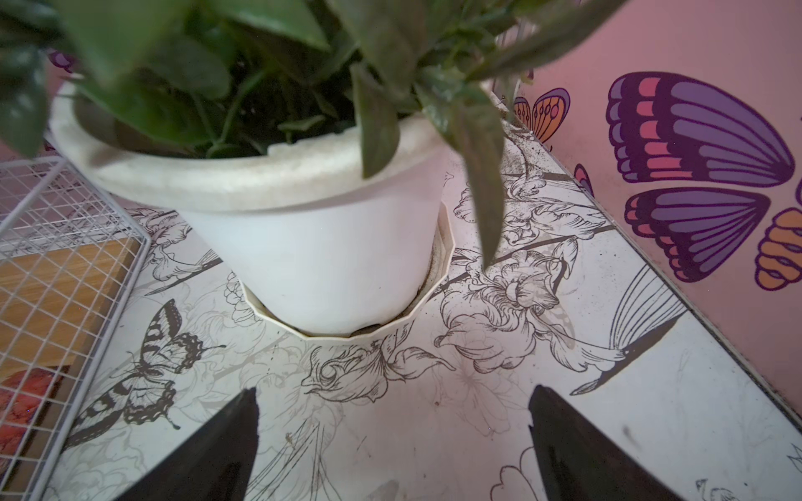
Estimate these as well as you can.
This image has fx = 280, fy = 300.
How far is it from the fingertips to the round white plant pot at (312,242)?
2.4 inches
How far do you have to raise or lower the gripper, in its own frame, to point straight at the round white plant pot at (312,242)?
up: 1.7 inches
